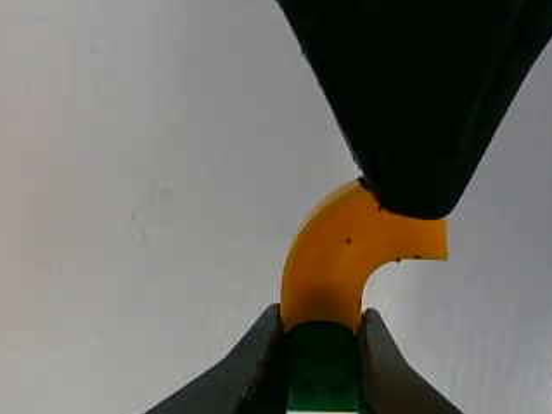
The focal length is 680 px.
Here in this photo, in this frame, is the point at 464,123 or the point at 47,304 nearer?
the point at 464,123

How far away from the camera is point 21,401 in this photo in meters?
0.336

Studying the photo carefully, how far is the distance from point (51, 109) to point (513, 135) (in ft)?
0.702

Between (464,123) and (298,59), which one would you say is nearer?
(464,123)

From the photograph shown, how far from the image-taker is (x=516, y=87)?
9.6 cm

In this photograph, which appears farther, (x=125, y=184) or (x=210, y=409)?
(x=125, y=184)

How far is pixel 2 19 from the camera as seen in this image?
34.4cm

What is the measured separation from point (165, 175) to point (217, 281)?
0.178 ft

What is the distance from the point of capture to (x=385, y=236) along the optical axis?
127mm

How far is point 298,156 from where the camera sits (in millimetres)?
303

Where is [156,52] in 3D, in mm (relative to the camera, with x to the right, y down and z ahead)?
(-54, -71, 322)

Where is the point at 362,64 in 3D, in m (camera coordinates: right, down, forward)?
(0.012, -0.019, 0.093)

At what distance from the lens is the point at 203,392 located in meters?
0.097

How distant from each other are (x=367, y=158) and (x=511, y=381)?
0.212 metres

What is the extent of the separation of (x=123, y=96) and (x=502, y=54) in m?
0.257

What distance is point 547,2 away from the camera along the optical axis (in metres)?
0.086

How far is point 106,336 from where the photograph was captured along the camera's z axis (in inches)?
12.82

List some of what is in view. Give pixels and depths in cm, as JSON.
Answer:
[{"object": "green brick", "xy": [319, 373], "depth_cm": 12.9}]
